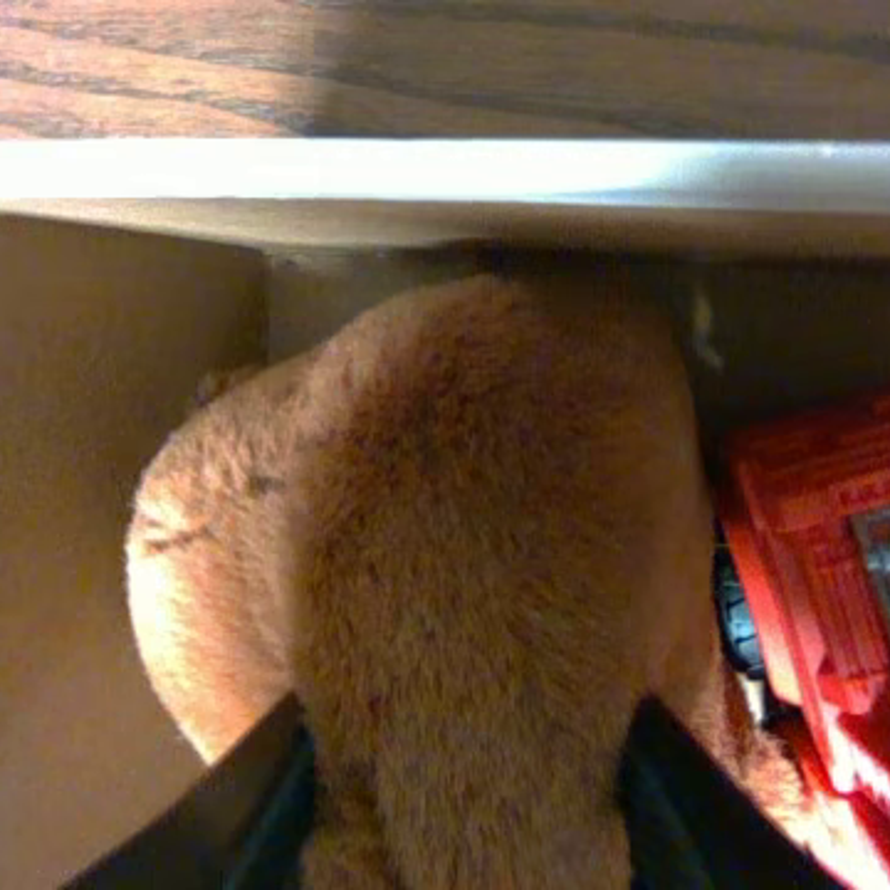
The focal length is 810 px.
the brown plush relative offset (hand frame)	0.4 centimeters to the left, then 3.1 centimeters up, then 0.7 centimeters back
